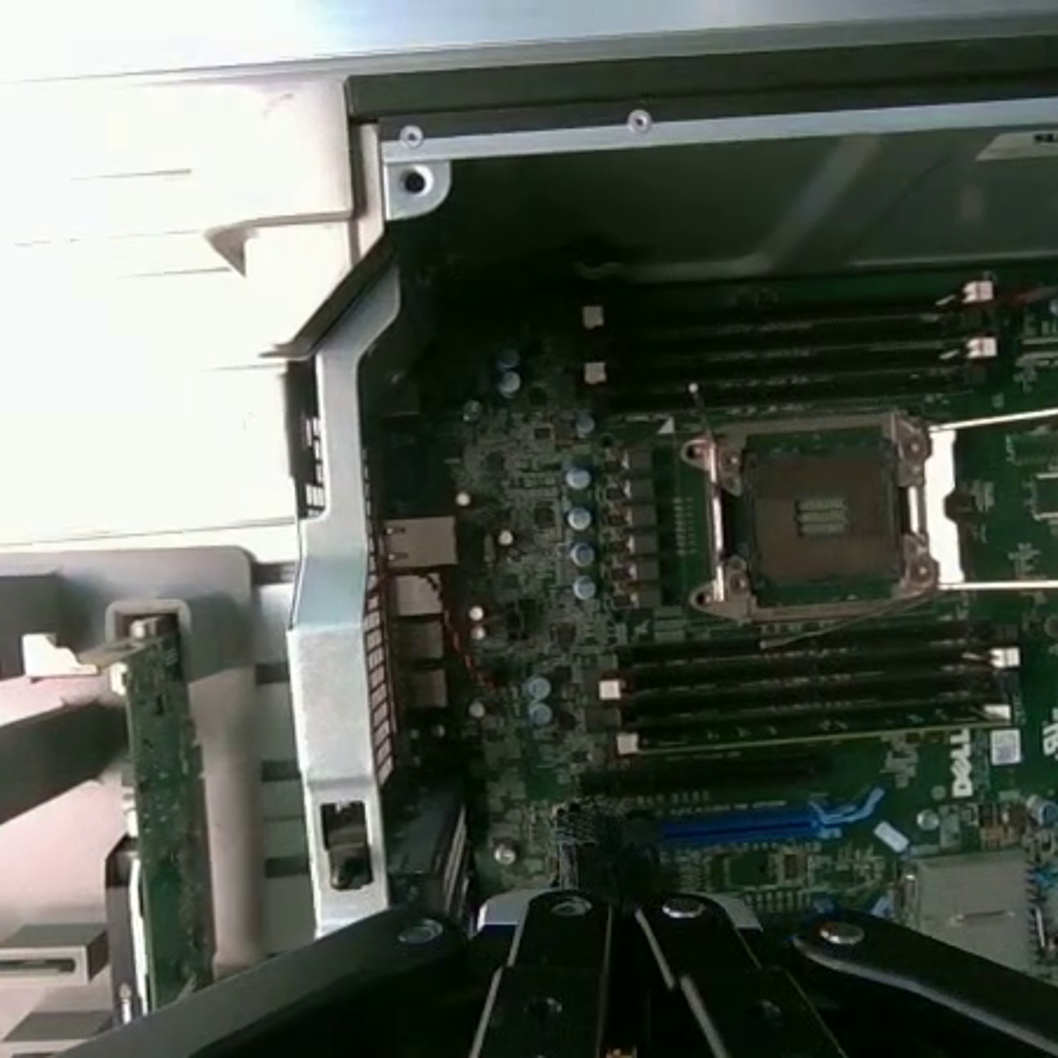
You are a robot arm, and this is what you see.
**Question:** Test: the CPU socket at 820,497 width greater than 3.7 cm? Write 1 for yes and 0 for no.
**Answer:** 1

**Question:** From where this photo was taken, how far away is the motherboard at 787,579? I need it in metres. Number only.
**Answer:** 0.351

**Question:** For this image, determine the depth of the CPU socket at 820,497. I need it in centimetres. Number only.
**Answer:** 35.0

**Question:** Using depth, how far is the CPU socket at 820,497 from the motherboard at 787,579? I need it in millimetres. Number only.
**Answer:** 34

